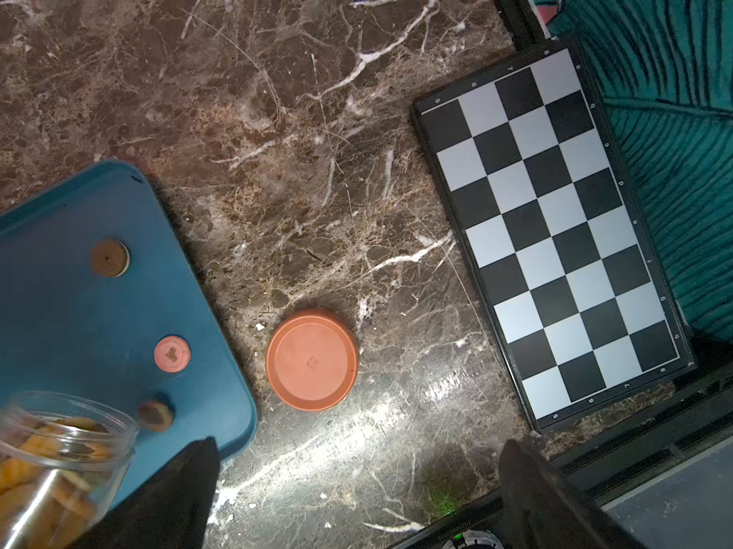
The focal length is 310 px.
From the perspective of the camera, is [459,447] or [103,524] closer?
[103,524]

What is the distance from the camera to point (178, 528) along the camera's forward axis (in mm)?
74

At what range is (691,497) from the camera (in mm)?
281

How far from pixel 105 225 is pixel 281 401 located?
0.715 feet

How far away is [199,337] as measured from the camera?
0.272m

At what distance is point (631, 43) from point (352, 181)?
25.4cm

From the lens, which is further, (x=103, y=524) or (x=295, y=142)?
(x=295, y=142)

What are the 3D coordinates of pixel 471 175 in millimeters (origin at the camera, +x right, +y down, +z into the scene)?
(85, -75, 256)

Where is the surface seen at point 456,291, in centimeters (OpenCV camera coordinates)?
(8.2, 1.5, 28.4)

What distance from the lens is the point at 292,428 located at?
0.913ft

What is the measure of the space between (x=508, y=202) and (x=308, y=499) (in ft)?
0.991

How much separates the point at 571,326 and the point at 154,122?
0.400 m

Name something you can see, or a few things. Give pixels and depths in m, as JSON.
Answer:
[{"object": "blue tray", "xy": [41, 309], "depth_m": 0.267}, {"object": "brown lid", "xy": [311, 363], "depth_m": 0.262}]

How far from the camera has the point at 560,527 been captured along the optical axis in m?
0.068

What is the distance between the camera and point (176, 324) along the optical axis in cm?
27.1

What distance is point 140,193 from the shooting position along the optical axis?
10.73 inches

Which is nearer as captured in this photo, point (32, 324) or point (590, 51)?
point (32, 324)

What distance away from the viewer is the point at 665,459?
0.931 ft
